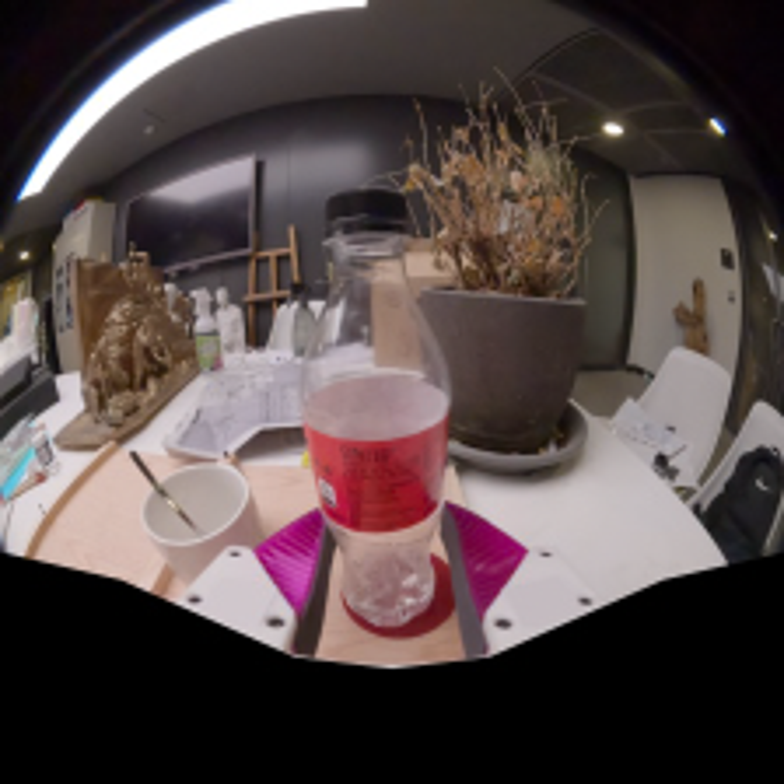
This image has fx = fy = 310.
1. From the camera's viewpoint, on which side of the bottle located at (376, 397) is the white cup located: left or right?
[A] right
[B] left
[B] left
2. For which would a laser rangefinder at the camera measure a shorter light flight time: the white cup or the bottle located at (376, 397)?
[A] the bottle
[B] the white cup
[A] the bottle
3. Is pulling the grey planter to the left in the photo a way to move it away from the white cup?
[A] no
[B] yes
[A] no
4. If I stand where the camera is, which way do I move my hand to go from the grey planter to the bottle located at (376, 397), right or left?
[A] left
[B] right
[A] left
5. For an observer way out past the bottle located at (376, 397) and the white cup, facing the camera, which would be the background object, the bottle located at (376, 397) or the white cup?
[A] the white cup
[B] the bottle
[B] the bottle
